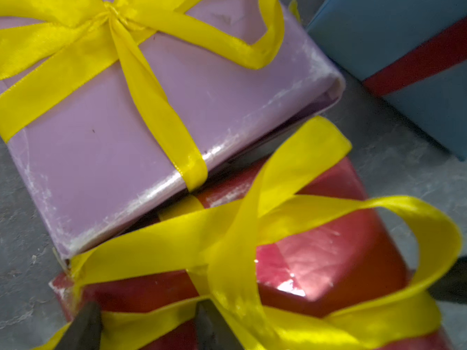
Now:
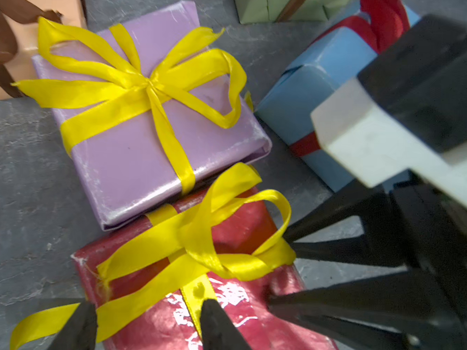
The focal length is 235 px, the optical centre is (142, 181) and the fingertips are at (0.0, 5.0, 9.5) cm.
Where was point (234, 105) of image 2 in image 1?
[271, 21]
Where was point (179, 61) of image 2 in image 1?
out of view
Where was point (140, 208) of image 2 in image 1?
[118, 228]
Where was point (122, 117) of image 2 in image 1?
[78, 80]
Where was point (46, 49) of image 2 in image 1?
out of view
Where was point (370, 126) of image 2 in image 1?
out of view
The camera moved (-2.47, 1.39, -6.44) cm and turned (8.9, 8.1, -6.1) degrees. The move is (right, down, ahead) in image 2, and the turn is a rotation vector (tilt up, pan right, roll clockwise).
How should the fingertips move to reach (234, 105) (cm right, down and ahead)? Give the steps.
Same point in image 1: (271, 21)
Lens distortion: small
Without the rotation = (271, 21) rotated by (-8.9, -8.1, 6.1) degrees = (234, 88)
Parallax in y = 88 - 105 = -17 px
Pixels from centre = 88 - 181 = -93 px
Depth = (focal length * move down - pixels from centre * move ahead) / parallax = (235 * 1.39 - (-93) * (-6.44)) / (-17) = (326.65 - 598.92) / (-17) = -272.27 / (-17) = 16.0 cm
Right of the camera ≈ 6.2 cm
Down from the camera ≈ -4.8 cm
Offset = (right, down, depth) - fingertips = (6.2, -4.8, 16.0) - (0.0, 5.0, 9.5) = (6.2, -9.8, 6.5) cm
Is that point where the fingertips would close? no
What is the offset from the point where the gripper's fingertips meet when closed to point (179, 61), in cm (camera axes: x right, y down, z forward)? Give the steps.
Same point in image 1: out of view, so can't triangulate
Estimated depth ≈ 17.6 cm
Right of the camera ≈ 2.7 cm
Down from the camera ≈ -8.5 cm
Offset = (right, down, depth) - fingertips = (2.7, -8.5, 17.6) - (0.0, 5.0, 9.5) = (2.7, -13.5, 8.1) cm
Is that point where the fingertips would close? no
